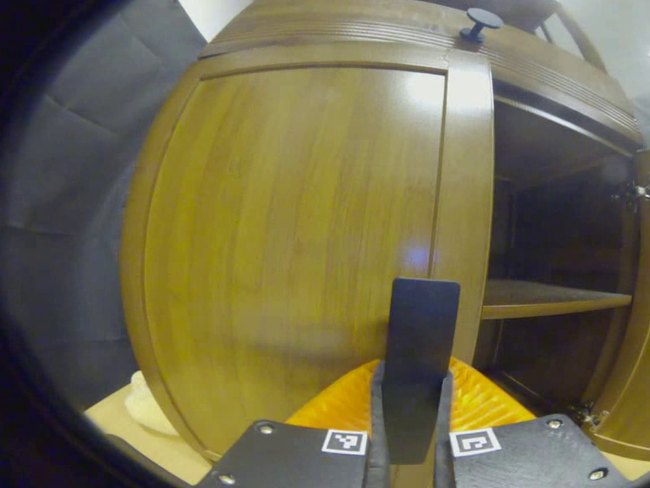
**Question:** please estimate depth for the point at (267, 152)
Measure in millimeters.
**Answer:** 80 millimeters.

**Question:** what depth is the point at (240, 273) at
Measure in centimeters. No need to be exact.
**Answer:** 8 centimeters.

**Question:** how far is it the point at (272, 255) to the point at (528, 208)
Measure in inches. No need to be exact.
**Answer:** 8 inches.

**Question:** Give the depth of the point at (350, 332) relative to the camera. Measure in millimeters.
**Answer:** 77 millimeters.

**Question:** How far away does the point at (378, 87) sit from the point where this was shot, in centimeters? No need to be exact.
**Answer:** 8 centimeters.

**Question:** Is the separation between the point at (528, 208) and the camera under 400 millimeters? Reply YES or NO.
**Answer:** YES.

